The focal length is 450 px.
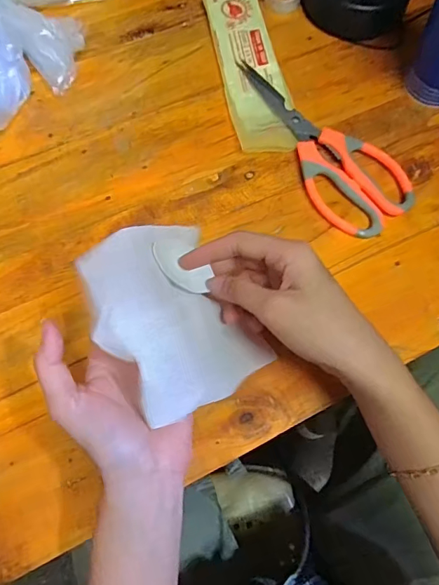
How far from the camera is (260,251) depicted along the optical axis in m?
0.296

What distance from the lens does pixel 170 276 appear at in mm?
301

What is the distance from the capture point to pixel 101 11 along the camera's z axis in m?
0.461

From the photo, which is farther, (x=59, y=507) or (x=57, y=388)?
(x=59, y=507)

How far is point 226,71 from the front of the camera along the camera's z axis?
0.431 metres

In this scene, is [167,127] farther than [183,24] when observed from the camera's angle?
No

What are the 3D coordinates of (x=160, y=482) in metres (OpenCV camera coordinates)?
(-0.033, 0.108, 0.258)

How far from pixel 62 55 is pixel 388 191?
1.035 ft

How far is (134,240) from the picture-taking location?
11.64 inches

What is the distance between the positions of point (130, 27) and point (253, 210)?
238 mm

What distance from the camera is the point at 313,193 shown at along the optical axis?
0.387 m

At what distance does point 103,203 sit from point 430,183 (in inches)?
11.26

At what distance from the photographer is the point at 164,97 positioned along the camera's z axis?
426 millimetres

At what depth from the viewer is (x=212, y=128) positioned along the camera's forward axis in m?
0.413

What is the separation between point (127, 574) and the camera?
0.804ft

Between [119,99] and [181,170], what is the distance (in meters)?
0.097

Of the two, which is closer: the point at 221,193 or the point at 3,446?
the point at 3,446

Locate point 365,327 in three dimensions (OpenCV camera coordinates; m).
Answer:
(0.088, 0.021, 0.273)

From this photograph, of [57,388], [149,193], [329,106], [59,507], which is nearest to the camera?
[57,388]

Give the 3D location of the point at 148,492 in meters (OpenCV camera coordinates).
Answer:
(-0.040, 0.112, 0.253)

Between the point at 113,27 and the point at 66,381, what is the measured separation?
0.369 metres

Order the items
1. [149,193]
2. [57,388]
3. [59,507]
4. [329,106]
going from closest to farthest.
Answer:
[57,388], [59,507], [149,193], [329,106]

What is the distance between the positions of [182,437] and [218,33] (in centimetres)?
37.7
